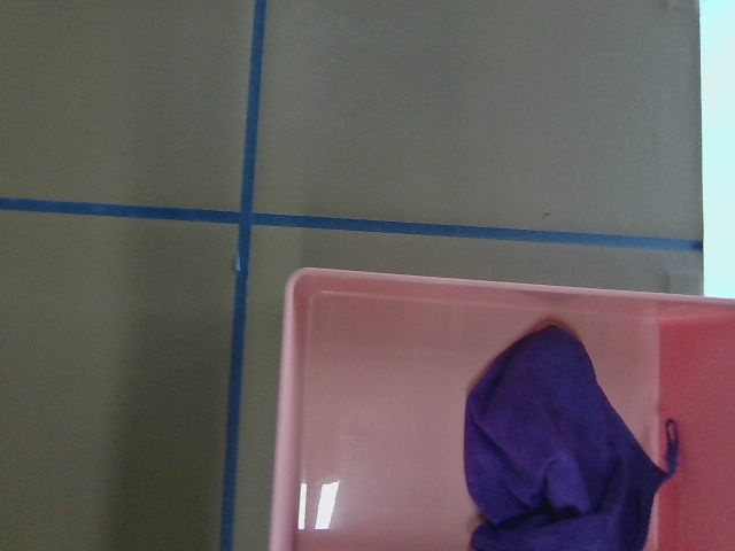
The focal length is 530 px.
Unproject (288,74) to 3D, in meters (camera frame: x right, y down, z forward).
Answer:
(-0.070, -0.174, 0.463)

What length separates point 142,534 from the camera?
0.42m

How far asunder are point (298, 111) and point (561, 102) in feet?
0.77

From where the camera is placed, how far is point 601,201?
473mm

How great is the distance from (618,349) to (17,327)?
503 mm

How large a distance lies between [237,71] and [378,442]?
339 millimetres

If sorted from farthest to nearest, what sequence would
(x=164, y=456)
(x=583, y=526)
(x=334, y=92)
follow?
(x=334, y=92) > (x=164, y=456) > (x=583, y=526)

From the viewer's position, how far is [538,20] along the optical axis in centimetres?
48.3

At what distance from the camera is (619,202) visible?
0.47 meters

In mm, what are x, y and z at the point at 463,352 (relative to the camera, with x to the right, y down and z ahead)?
(80, 67, 451)

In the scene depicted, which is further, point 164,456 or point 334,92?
point 334,92

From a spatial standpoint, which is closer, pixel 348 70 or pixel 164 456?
pixel 164 456

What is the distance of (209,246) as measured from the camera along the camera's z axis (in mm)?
447

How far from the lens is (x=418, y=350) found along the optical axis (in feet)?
1.47

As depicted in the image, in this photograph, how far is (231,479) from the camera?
1.421 ft

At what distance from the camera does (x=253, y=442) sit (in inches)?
17.17

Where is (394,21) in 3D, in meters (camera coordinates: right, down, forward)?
(0.023, -0.225, 0.473)

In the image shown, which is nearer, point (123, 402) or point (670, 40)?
point (123, 402)

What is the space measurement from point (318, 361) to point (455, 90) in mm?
266

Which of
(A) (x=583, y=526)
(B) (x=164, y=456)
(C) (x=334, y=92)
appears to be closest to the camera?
(A) (x=583, y=526)

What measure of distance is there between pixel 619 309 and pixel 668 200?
0.12m

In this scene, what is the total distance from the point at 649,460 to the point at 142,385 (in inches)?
16.44

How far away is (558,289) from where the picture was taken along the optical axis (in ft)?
1.19
